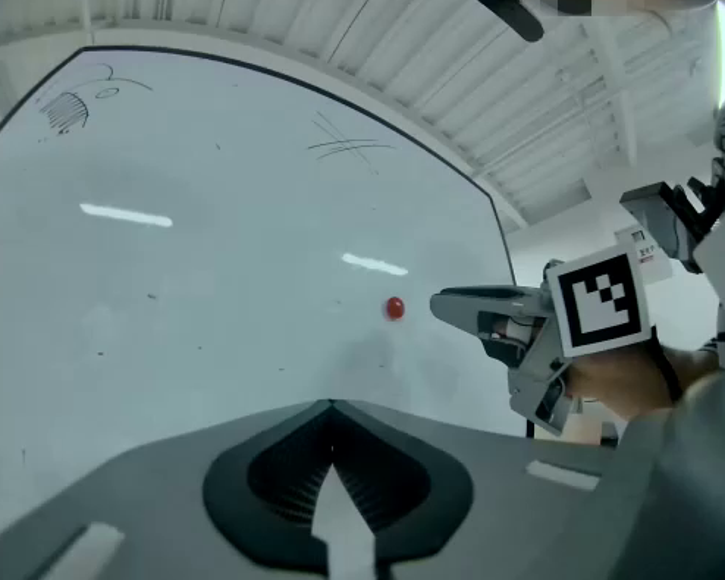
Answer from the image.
Let me know the depth of the magnet at pixel (394, 307). Measure in centimetres. Leave out the unit.
29.9

Could you estimate how far pixel (374, 332) is from the camera? Measure in centimetres. Leave out the unit.
28.1

Which is the closer of the two, pixel (471, 219) or pixel (448, 404)?
pixel (448, 404)

Which is nearer to us in this shot, pixel (263, 314) or pixel (445, 386)?
pixel (263, 314)

which one is more distant pixel (272, 335) or pixel (355, 265)
pixel (355, 265)

